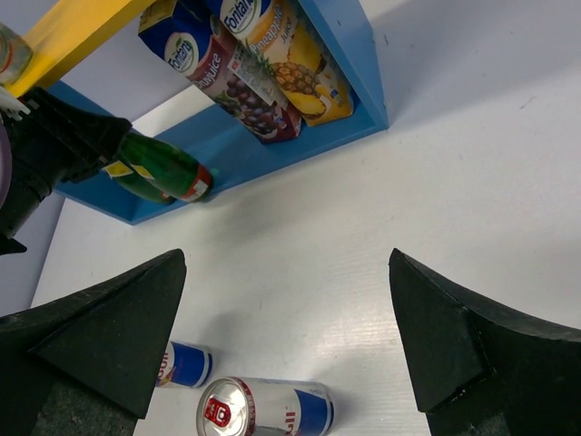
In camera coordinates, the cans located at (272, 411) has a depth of 0.267 meters.
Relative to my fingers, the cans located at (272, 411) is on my left.
